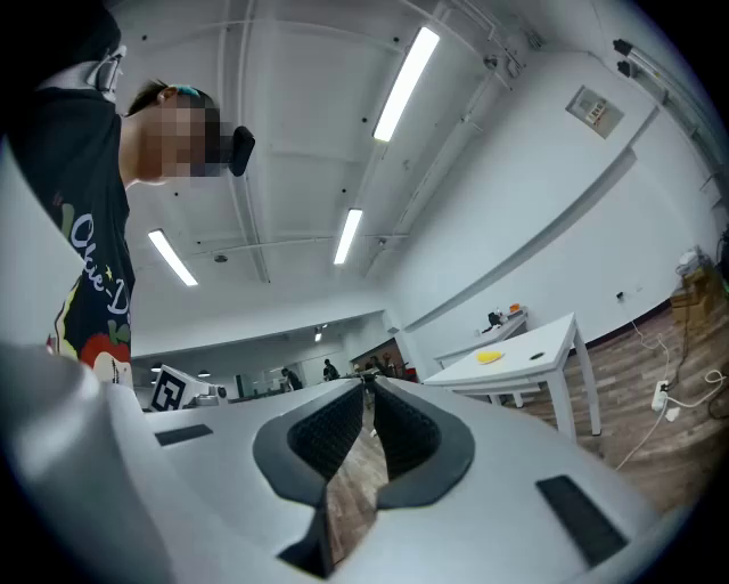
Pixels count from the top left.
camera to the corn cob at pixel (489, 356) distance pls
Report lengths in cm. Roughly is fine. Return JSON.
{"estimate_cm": 79}

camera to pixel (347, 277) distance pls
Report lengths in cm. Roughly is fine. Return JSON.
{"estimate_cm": 448}

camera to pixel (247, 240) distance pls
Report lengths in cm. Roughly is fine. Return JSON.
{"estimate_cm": 254}

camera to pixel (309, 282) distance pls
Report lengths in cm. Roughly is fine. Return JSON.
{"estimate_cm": 409}

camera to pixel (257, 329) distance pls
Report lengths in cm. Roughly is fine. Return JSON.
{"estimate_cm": 324}

